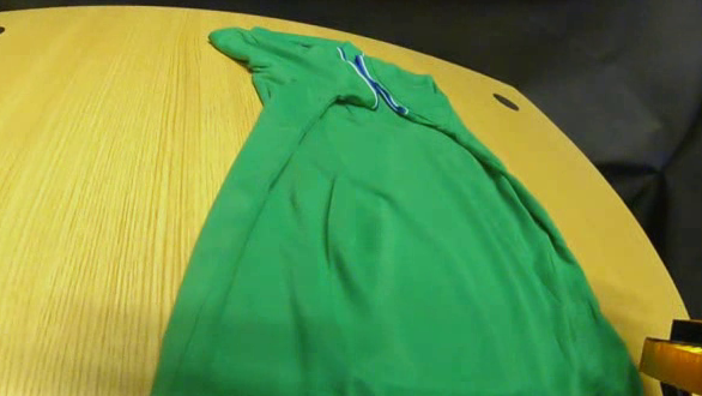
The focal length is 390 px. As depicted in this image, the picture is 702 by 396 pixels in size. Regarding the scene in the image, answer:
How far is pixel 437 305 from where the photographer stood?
0.211 m

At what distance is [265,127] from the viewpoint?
0.867ft

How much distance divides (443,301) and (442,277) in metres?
0.018

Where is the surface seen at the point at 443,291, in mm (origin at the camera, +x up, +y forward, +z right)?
(-58, 220, 58)

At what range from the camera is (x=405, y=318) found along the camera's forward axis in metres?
0.193

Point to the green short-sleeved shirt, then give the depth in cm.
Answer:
[382, 305], 19.1 cm

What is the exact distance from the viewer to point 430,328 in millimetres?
197

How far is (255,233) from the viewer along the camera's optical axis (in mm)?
193

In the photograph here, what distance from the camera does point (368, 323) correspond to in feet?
0.588

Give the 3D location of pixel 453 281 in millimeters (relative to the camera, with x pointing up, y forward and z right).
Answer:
(-53, 228, 66)

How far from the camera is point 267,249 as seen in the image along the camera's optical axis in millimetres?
189

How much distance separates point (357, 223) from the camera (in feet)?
0.747

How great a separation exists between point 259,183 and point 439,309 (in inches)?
5.20
